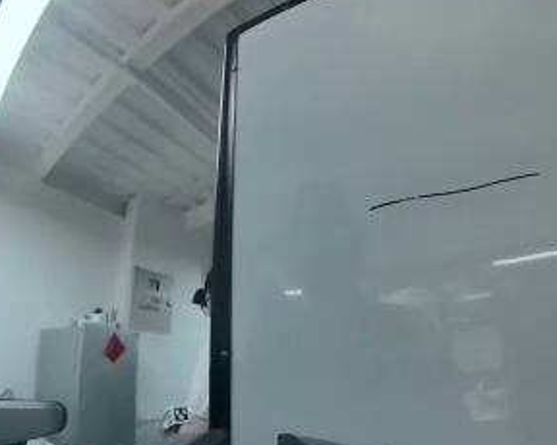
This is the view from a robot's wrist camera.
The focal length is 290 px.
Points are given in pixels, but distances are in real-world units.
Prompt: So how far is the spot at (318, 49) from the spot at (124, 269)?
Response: About 305.7 centimeters, straight-line.

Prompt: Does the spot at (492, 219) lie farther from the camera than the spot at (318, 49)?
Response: No.

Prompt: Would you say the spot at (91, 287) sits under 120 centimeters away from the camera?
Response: No.

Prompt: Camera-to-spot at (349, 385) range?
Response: 17.7 centimeters or so.

